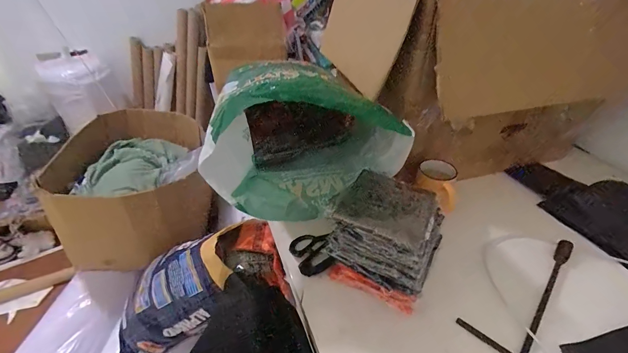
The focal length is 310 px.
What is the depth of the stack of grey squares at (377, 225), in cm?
48.7
